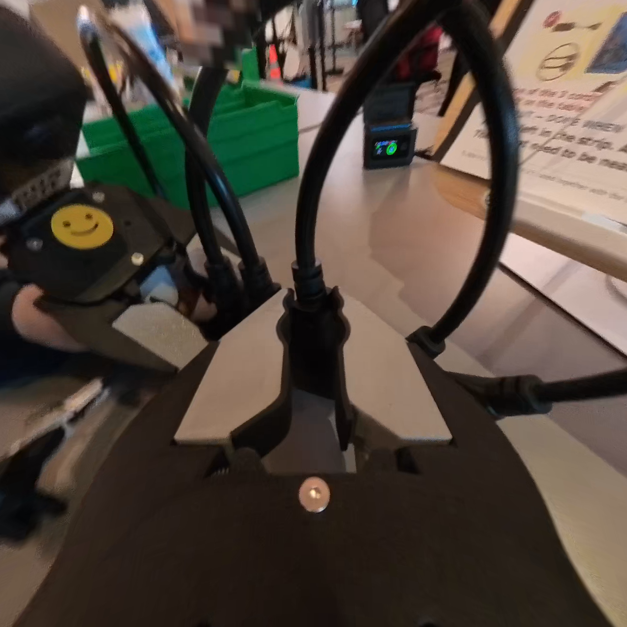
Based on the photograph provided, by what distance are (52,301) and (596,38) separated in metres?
0.302

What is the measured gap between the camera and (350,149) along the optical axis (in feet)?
1.589

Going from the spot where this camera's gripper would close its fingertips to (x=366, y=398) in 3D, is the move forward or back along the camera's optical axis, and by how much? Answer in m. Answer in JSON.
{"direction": "back", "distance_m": 0.079}

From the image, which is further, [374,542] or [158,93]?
[158,93]

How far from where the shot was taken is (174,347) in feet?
0.474

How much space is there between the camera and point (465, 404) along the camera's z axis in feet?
0.237

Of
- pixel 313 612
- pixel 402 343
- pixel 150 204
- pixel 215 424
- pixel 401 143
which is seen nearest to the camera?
pixel 313 612

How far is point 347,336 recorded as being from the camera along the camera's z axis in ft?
0.321

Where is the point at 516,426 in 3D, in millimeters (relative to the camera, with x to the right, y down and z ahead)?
(122, 68, 158)

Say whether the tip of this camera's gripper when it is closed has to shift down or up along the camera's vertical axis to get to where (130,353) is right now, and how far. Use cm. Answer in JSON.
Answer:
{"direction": "down", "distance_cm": 3.5}

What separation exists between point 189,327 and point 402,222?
26.7 centimetres

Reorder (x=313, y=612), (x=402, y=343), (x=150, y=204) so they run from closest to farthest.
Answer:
(x=313, y=612) < (x=402, y=343) < (x=150, y=204)

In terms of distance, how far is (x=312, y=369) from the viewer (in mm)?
146

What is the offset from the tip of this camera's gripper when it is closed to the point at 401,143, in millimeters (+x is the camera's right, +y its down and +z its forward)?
(130, -236, 234)

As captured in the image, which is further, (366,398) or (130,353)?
(130,353)

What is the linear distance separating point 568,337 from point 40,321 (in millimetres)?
360

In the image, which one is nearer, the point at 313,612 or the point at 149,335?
the point at 313,612

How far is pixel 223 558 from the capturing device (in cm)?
4.2

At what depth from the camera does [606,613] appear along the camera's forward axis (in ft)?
0.358

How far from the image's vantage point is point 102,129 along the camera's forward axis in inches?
16.52

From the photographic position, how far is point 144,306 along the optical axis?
0.472 ft

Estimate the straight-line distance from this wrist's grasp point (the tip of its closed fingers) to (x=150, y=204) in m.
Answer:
0.112

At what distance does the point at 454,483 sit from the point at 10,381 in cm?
33.9

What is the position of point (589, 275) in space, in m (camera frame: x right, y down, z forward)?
(0.233, -0.032, 0.222)

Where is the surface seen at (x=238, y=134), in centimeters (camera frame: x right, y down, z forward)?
(-9.9, -23.6, 34.7)

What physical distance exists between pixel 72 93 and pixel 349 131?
576 millimetres

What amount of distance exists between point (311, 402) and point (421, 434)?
12.7cm
